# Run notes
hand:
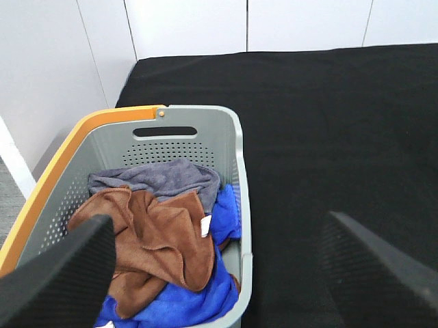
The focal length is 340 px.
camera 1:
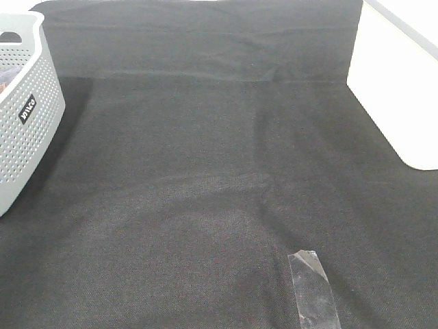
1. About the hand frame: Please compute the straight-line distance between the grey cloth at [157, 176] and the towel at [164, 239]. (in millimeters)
164
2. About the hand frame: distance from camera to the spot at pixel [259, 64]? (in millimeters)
1118
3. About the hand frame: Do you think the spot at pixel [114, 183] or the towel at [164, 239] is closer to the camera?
towel at [164, 239]
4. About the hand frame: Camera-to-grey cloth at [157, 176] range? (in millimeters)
616
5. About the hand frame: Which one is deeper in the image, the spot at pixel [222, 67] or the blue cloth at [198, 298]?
spot at pixel [222, 67]
